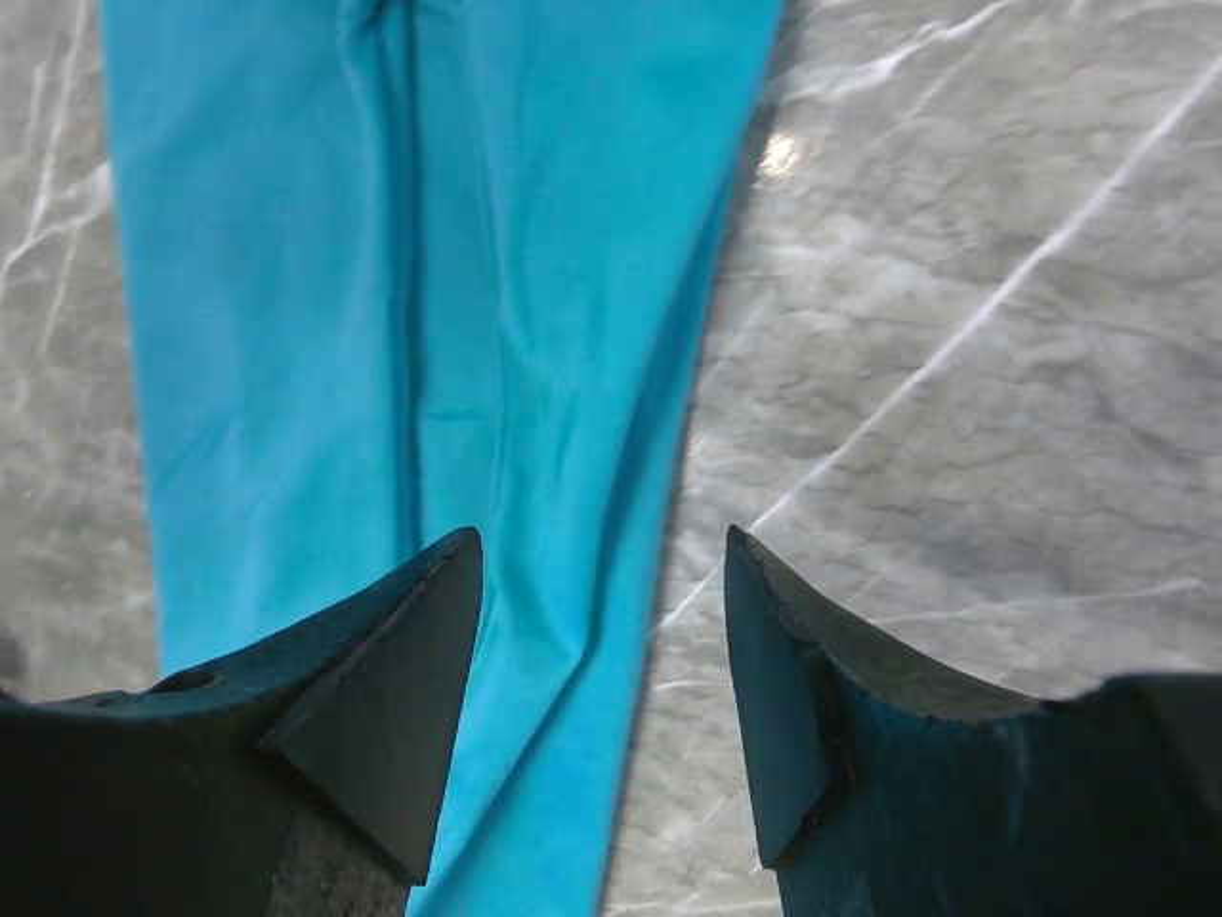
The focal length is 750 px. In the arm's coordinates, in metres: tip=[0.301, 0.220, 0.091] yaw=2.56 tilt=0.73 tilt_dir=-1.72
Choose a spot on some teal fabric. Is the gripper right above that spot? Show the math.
Teal fabric: pixel (422, 228)
Spot straight below the gripper: (704, 464)
Offset right in the picture: about -0.088 m
Offset up in the picture: about 0.068 m
Picture right, in the arm's axes = (cos(yaw), sin(yaw)) = (cos(2.56), sin(2.56)) = (-0.836, 0.549)
Picture up, in the arm's axes = (-sin(yaw), cos(yaw)) = (-0.549, -0.836)
Move = offset right * picture right + offset up * picture up = -0.088 * (-0.836, 0.549) + 0.068 * (-0.549, -0.836) = (0.036, -0.105) m
Goal = tip + move = (0.301, 0.220) + (0.036, -0.105) = (0.337, 0.115) m
Distance to move = sqrt(0.036^2 + (-0.105)^2) = 0.111 m
Lined up (within 0.02 m)? 0.111 >= 0.02, so no
